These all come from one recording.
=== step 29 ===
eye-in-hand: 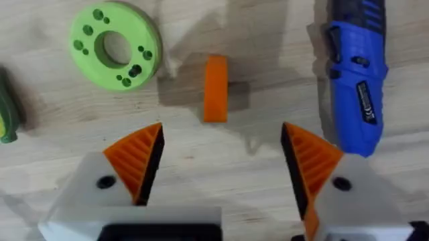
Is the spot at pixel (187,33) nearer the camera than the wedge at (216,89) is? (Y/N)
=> N.
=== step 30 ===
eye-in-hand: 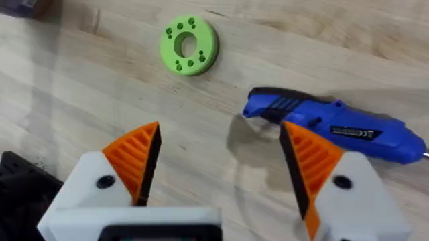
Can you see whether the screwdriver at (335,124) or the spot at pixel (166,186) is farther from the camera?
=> The spot at pixel (166,186).
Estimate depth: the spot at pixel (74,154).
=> Around 18.3 in.
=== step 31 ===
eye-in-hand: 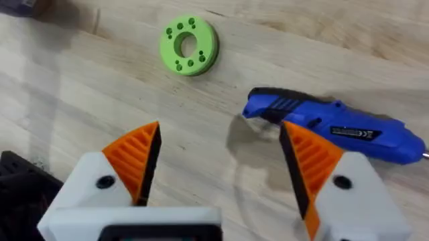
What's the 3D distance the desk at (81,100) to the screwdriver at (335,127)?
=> Around 16.8 in.
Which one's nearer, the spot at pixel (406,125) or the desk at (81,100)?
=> The spot at pixel (406,125).
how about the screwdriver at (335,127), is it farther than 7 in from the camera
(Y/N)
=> Y.
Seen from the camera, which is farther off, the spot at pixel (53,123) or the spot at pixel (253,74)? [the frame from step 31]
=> The spot at pixel (53,123).
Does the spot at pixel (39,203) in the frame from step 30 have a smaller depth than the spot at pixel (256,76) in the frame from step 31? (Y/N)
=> N.
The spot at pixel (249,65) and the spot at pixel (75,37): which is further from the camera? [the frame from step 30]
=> The spot at pixel (75,37).
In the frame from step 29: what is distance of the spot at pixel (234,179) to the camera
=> Around 13.3 in.
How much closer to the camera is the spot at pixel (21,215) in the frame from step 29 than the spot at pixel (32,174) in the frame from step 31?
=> 3.8 in.
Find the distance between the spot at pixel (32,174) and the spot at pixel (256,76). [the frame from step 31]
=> Around 18.1 in.
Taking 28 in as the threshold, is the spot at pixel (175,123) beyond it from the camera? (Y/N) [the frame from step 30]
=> N.
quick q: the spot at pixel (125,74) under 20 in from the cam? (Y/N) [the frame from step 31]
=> Y.
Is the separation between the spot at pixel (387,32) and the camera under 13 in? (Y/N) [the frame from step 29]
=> Y.
